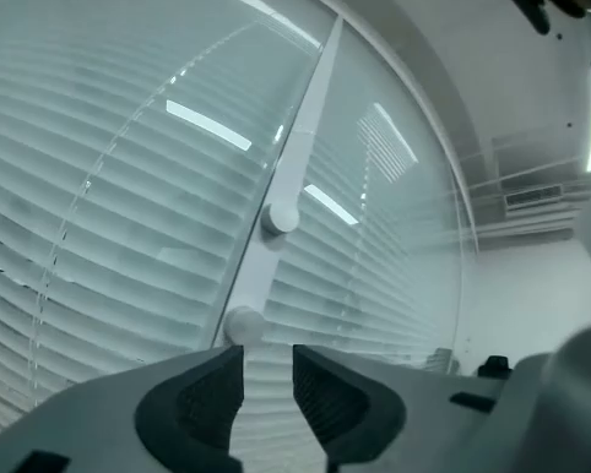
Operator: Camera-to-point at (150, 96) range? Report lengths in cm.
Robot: Roughly 14.2 centimetres
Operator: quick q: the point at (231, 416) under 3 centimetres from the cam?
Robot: No
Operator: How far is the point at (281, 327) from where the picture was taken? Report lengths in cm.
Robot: Roughly 18.6 centimetres
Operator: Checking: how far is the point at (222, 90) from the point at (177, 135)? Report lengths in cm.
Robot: Roughly 9.9 centimetres
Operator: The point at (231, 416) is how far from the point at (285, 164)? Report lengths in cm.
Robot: Roughly 20.9 centimetres
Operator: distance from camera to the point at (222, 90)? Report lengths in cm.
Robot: Roughly 19.6 centimetres
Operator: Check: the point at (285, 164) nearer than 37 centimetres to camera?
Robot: Yes
